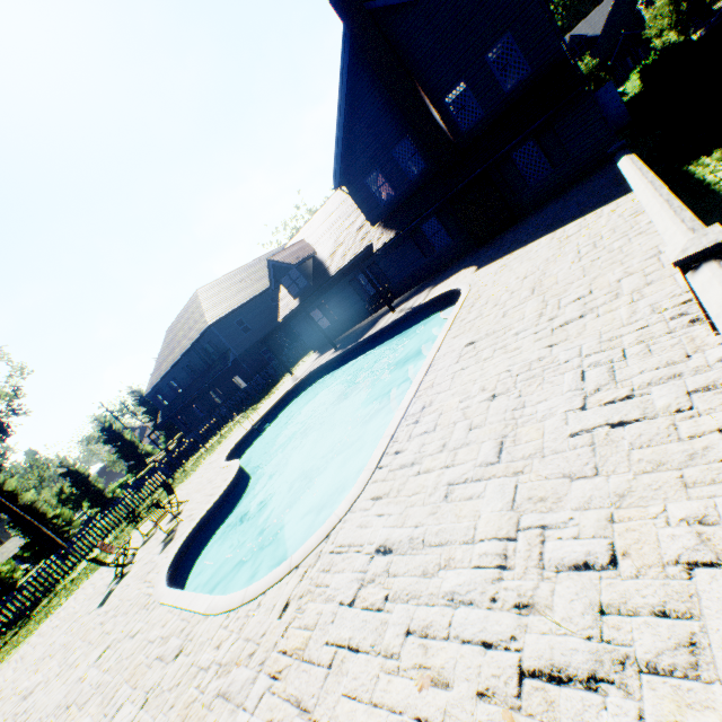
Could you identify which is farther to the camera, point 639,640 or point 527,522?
point 527,522

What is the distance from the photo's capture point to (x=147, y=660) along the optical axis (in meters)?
6.07

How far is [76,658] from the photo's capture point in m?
8.31

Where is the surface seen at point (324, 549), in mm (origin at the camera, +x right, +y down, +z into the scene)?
(-536, 2764, 5281)

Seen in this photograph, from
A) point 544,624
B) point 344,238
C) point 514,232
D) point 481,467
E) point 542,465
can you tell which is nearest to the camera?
point 544,624

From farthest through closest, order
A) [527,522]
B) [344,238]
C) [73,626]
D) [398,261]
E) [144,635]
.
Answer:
[344,238] → [398,261] → [73,626] → [144,635] → [527,522]

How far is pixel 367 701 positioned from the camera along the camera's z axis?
120 inches

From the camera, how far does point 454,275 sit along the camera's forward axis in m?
15.8

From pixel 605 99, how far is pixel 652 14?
1492 inches

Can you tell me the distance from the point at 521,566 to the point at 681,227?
4.29 m

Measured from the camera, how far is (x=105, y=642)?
7926mm

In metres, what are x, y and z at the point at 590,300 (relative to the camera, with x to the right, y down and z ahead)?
(3.87, -1.02, 6.09)

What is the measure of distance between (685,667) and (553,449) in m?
2.10

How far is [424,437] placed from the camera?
6.03 metres

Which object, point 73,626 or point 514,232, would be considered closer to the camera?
point 73,626

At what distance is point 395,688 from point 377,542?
1704 mm

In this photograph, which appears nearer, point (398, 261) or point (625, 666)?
point (625, 666)

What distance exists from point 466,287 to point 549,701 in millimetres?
11443

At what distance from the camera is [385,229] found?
18875 millimetres

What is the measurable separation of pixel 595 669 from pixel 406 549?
2.15 meters

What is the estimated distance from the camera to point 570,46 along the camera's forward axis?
56.0m

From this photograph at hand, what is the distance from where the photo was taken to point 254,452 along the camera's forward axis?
1814 cm

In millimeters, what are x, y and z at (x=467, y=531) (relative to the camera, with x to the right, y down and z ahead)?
(1126, 1805, 3812)
